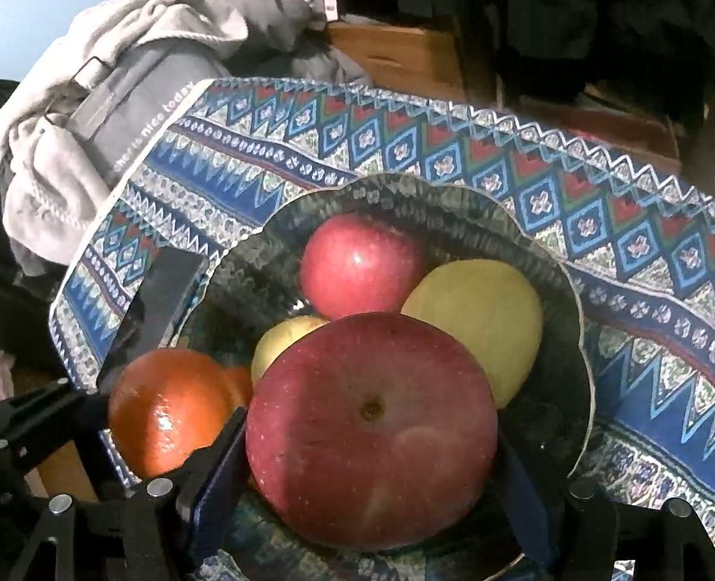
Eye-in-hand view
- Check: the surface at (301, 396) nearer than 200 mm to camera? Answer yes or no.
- Yes.
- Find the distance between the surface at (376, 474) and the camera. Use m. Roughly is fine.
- 0.08 m.
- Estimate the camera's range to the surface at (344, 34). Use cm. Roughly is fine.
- 68 cm.
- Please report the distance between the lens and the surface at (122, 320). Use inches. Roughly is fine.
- 12 in.
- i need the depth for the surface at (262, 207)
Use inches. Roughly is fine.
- 12 in.
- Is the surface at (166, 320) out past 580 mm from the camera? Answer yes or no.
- No.
